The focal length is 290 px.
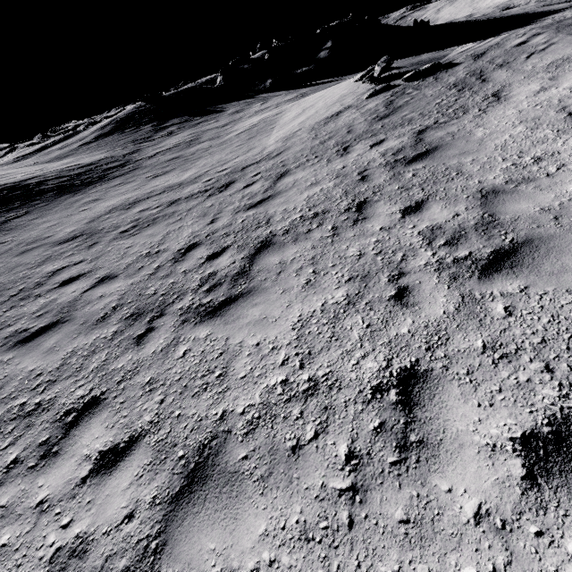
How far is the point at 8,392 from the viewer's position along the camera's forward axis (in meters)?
4.59

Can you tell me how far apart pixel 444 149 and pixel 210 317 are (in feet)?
21.3

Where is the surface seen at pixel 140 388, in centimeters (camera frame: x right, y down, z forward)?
(-198, 140, 391)

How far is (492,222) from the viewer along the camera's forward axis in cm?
436

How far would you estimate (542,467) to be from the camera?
2.08 m

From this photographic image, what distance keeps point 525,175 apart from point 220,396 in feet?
20.1

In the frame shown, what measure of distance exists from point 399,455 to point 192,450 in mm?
2031

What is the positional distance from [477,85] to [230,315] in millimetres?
10259

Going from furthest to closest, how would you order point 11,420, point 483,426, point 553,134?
point 553,134 > point 11,420 > point 483,426

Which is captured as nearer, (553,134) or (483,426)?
(483,426)

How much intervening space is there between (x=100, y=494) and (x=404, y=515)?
9.53 feet

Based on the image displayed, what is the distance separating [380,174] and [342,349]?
501 cm

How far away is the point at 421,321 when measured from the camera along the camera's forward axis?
338cm

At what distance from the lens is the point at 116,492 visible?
2881 mm

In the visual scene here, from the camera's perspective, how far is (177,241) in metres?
7.48

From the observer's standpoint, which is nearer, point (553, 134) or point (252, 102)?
point (553, 134)

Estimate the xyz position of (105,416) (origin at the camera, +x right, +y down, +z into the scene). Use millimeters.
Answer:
(-2341, 1682, 3699)

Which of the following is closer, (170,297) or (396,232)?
(396,232)

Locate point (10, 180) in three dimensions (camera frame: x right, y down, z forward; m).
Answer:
(-17.65, -6.72, 18.31)

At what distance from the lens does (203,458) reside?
288 centimetres

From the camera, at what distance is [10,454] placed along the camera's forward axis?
143 inches

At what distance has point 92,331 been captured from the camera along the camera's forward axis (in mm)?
5332

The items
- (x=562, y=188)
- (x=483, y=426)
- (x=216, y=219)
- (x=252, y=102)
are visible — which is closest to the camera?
(x=483, y=426)
